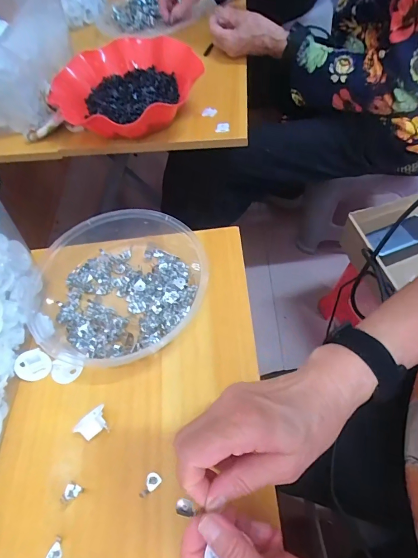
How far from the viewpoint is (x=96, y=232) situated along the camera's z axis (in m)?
0.424

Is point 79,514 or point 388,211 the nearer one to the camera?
point 79,514

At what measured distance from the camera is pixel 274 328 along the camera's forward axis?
2.934ft

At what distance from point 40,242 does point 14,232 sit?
91.4cm

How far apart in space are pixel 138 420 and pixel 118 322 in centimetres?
10.4

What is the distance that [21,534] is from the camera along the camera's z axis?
0.290 metres

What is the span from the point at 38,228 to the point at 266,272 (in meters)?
0.767

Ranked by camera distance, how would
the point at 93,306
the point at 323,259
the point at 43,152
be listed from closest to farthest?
the point at 93,306 → the point at 43,152 → the point at 323,259

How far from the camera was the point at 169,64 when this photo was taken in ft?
1.875

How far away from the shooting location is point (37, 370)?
1.186ft

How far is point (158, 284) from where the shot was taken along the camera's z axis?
0.397 m

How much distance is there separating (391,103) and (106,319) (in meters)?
0.548

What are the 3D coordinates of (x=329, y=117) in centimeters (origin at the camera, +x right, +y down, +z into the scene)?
(21.7, -28.9, 63.5)

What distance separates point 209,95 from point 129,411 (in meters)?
0.486

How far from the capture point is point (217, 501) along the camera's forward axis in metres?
0.234

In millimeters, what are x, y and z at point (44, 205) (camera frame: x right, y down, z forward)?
(-526, -235, 1129)

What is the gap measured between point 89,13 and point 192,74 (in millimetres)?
405

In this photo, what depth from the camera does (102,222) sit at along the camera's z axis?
1.357 feet

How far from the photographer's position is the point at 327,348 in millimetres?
281

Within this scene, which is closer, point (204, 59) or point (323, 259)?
point (204, 59)

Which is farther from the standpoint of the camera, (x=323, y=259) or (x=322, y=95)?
(x=323, y=259)

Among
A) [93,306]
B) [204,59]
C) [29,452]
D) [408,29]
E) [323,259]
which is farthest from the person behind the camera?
[323,259]

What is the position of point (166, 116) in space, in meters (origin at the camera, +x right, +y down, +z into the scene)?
(-0.060, -0.228, 0.494)
